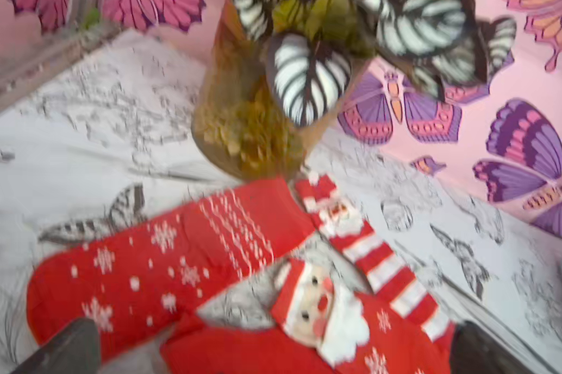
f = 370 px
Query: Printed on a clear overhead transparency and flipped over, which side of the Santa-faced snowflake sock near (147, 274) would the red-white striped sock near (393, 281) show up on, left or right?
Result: Left.
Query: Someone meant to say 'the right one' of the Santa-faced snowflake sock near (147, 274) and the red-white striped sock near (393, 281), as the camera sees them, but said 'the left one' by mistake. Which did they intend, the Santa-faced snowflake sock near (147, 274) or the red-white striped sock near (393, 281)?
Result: The red-white striped sock.
